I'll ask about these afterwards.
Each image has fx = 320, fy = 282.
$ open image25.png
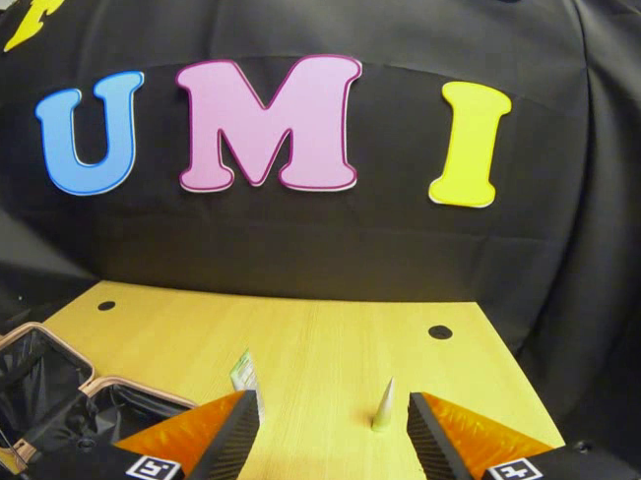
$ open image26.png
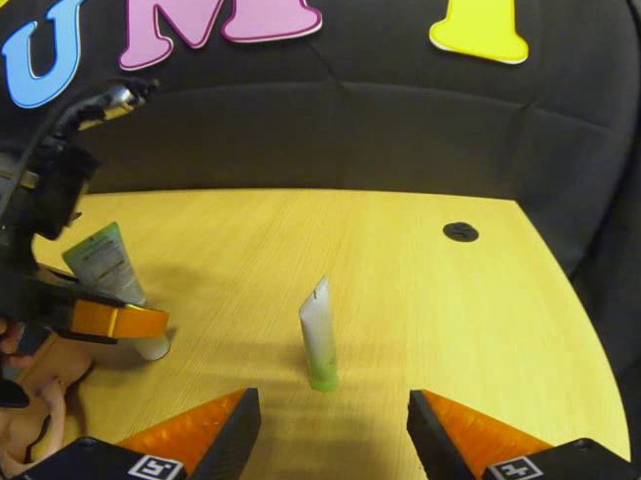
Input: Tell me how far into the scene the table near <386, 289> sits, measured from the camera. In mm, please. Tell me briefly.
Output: The table near <386, 289> sits about 328 millimetres away.
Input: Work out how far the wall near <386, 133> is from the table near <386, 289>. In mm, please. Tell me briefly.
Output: Close to 280 millimetres.
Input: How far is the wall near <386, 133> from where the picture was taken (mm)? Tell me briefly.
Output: I'd estimate 455 millimetres.
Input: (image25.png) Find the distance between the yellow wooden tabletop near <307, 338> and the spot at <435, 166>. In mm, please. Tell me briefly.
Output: I get 459 millimetres.
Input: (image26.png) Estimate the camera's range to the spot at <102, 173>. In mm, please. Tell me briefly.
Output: That's 586 millimetres.
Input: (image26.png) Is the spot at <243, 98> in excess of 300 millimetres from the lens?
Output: yes
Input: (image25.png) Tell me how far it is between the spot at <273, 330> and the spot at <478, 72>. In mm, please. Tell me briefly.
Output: roughly 734 millimetres
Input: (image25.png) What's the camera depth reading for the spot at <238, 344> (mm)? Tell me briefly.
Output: About 566 millimetres from the camera.
